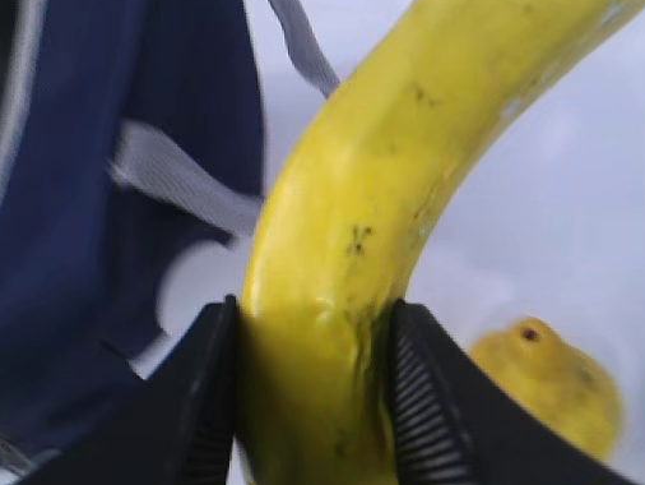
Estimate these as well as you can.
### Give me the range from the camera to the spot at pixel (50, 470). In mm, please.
70 millimetres from the camera.

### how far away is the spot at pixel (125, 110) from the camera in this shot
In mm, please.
Depth: 173 millimetres.

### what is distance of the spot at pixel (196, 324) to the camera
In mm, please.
Estimated at 107 millimetres.

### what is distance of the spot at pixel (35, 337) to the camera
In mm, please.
About 188 millimetres.

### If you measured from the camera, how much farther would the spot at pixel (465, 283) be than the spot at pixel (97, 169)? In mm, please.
192 millimetres behind.

